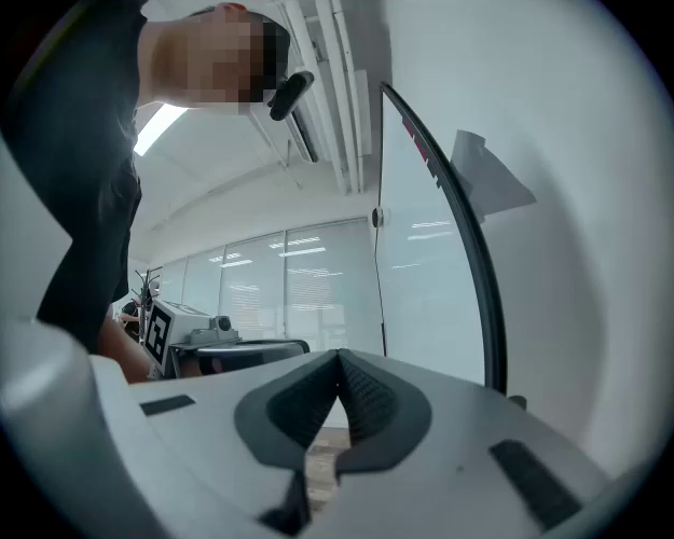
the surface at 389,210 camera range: 19.9 in.
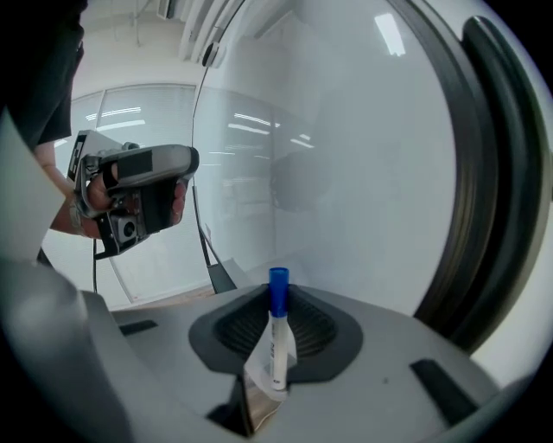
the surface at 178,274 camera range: 40.6 in.
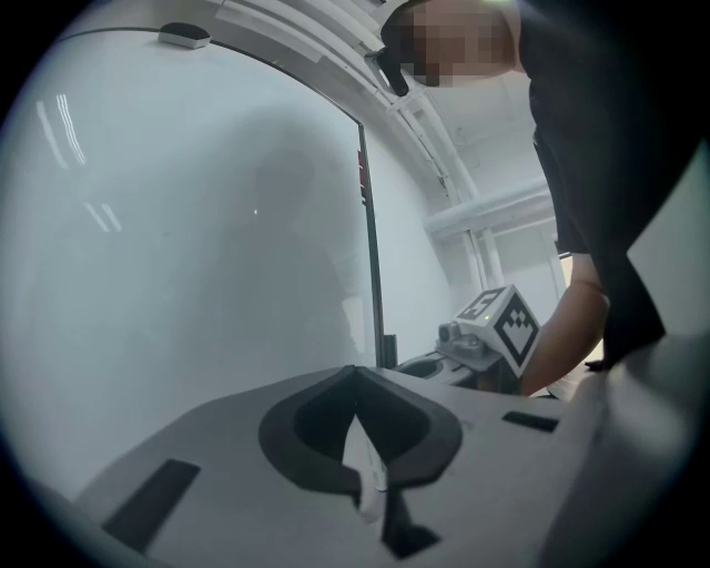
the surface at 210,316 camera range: 4.4 in.
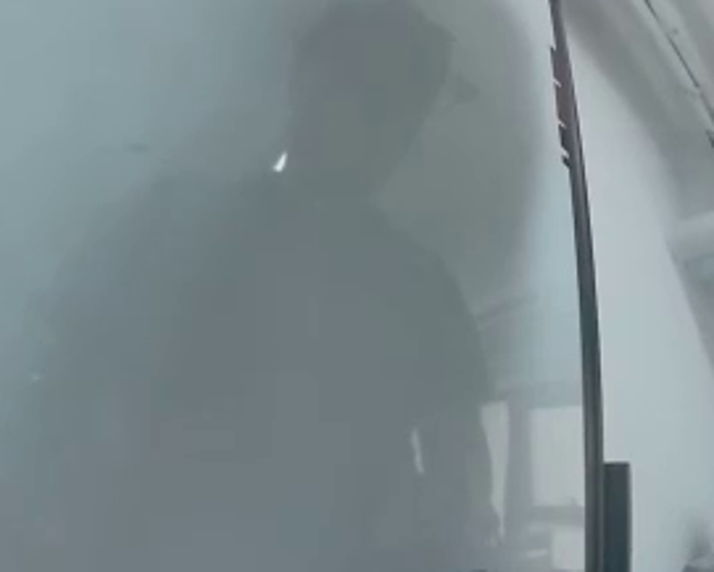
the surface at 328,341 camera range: 6.1 in.
